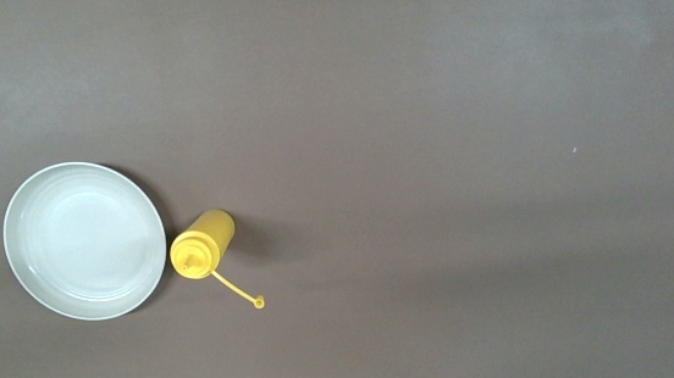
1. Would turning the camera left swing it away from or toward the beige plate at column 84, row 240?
toward
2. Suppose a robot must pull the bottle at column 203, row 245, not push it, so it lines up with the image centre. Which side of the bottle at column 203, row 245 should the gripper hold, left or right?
right
